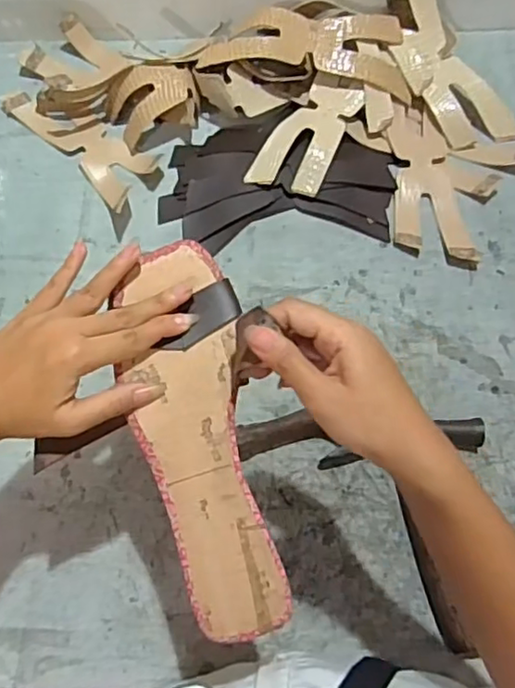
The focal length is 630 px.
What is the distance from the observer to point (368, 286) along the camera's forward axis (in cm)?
64.1

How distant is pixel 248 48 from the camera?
66.1 centimetres

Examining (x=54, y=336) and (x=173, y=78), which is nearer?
(x=54, y=336)

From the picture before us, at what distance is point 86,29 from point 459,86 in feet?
1.414

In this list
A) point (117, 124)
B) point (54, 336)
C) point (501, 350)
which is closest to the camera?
point (54, 336)

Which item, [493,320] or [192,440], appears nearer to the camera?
[192,440]

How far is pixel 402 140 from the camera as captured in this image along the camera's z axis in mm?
687

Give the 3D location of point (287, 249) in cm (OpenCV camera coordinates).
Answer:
(2.9, -9.6, 65.0)

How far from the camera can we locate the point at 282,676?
401 millimetres

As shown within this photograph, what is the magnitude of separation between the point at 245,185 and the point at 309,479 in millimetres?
302

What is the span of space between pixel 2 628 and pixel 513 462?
0.450 m

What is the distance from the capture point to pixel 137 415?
39.3 centimetres

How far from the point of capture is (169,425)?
0.392m

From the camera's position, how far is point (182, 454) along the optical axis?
1.276 feet

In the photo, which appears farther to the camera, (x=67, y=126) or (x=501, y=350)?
(x=67, y=126)

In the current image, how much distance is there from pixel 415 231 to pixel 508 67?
0.259m

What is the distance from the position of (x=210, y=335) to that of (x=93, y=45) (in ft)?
1.651

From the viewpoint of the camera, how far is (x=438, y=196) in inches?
26.32

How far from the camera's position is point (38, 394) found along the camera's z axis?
1.199 ft

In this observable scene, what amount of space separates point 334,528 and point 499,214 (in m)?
0.366

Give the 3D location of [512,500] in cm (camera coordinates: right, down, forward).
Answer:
(21.7, 13.4, 56.2)

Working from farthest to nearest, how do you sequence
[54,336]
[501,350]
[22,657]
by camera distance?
[501,350], [22,657], [54,336]

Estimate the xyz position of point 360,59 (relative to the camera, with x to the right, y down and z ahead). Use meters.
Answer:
(0.108, -0.302, 0.676)
